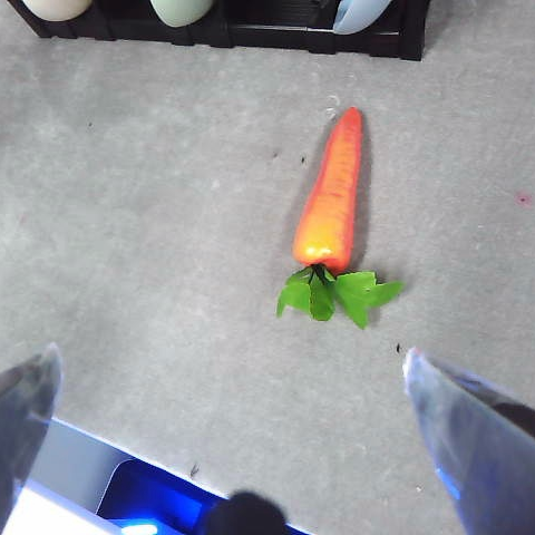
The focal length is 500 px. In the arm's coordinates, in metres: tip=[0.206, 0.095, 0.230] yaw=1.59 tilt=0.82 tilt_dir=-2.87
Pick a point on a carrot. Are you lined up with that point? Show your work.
Carrot: at (323, 234)
Going straight down, the gripper lands at: (322, 438)
Offset right in the picture ≈ 0.013 m
Offset up in the picture ≈ 0.127 m
Picture right, in the arm's axes = (cos(yaw), sin(yaw)) = (cos(1.59), sin(1.59)) = (-0.019, 1.000)
Picture up, in the arm's axes = (-sin(yaw), cos(yaw)) = (-1.000, -0.019)
Move = offset right · picture right + offset up · picture up = 0.013 · (-0.019, 1.000) + 0.127 · (-1.000, -0.019) = (-0.127, 0.011) m
Target = tip + move = (0.206, 0.095) + (-0.127, 0.011) = (0.079, 0.106) m
Distance to move = √((-0.127)² + 0.011²) = 0.127 m
Lined up (within 0.02 m)? 0.127 ≥ 0.02, so no
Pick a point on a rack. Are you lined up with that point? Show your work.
Rack: at (299, 25)
Going straight down, the gripper lands at: (322, 438)
Offset right in the picture ≈ 0.004 m
Offset up in the picture ≈ 0.330 m
Picture right, in the arm's axes = (cos(yaw), sin(yaw)) = (cos(1.59), sin(1.59)) = (-0.019, 1.000)
Picture up, in the arm's axes = (-sin(yaw), cos(yaw)) = (-1.000, -0.019)
Move = offset right · picture right + offset up · picture up = 0.004 · (-0.019, 1.000) + 0.330 · (-1.000, -0.019) = (-0.330, -0.002) m
Target = tip + move = (0.206, 0.095) + (-0.330, -0.002) = (-0.124, 0.093) m
Distance to move = √((-0.330)² + (-0.002)²) = 0.330 m
Lined up (within 0.02 m)? 0.330 ≥ 0.02, so no
